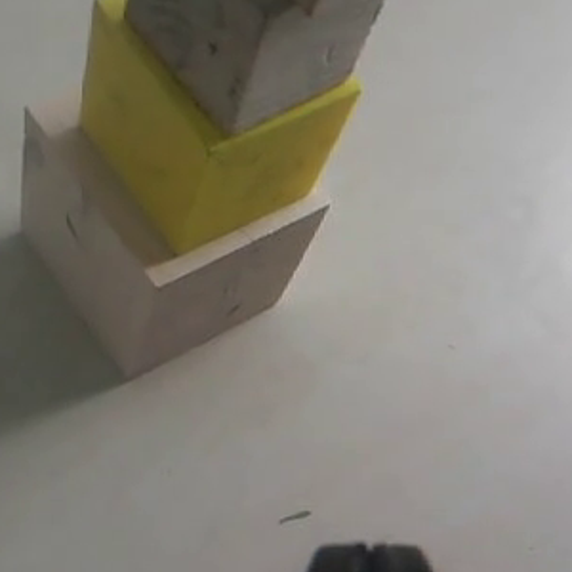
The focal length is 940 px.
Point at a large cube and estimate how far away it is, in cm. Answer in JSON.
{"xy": [201, 183], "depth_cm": 28.5}
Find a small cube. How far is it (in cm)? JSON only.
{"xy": [250, 56], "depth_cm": 24.7}
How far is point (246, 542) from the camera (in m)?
0.37
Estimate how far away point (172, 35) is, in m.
0.26
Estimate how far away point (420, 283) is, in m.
0.45
